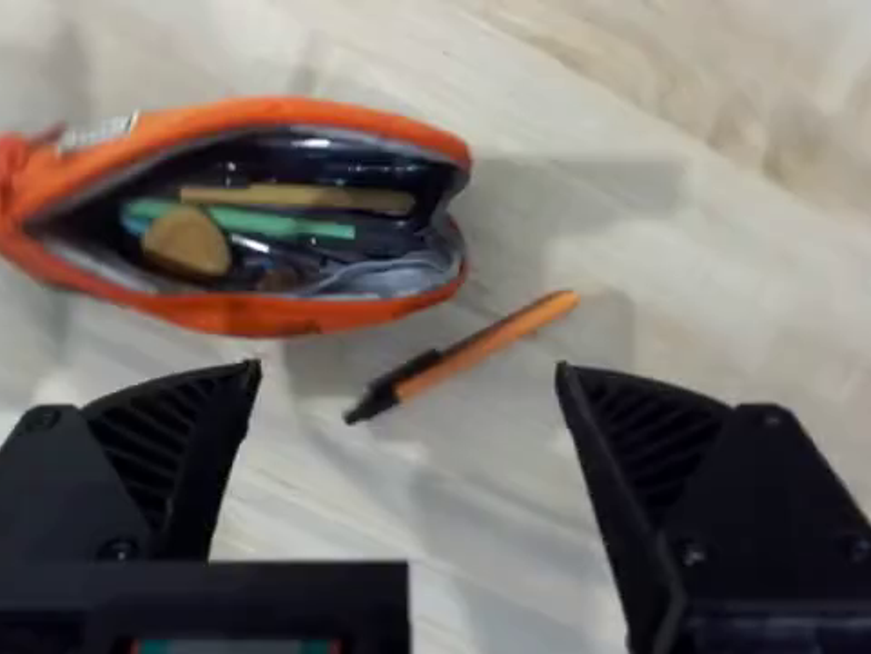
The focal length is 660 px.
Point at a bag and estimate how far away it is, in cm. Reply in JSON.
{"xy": [322, 180], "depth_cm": 32.3}
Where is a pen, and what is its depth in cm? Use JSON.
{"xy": [434, 366], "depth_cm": 36.3}
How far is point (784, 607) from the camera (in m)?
0.100
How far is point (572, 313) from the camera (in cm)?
36.8
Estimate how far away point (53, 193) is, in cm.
25.0
